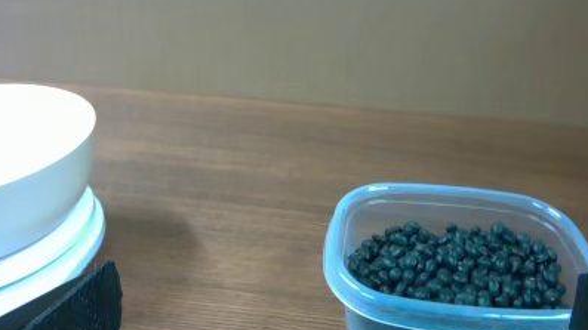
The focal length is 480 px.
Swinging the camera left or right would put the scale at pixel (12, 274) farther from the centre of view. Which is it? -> right
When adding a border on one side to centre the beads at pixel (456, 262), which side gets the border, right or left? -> right
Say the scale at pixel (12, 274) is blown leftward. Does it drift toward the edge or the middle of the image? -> the edge
